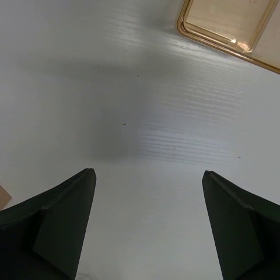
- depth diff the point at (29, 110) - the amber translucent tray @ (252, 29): 1.6 inches
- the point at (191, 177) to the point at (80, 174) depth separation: 4.6 inches
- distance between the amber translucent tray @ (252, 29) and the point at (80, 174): 6.9 inches
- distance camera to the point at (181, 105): 8.5 inches
